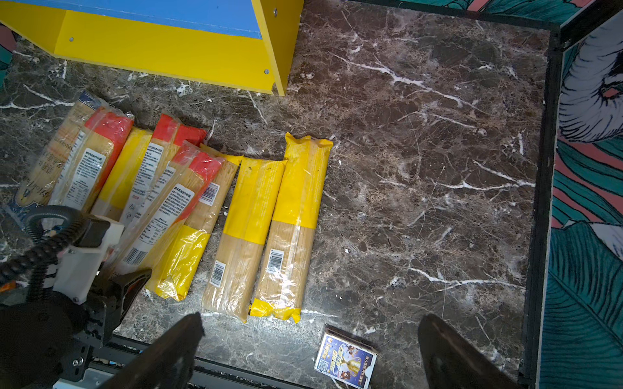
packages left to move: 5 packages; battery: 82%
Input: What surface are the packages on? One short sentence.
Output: They are on a dark marble-patterned surface with white veins.
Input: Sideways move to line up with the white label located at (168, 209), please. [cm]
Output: left by 23.7
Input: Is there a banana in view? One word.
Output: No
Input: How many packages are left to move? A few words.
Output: 5 packages
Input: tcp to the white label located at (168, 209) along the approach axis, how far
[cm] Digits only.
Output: 25.7
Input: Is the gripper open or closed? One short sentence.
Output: The gripper is open.
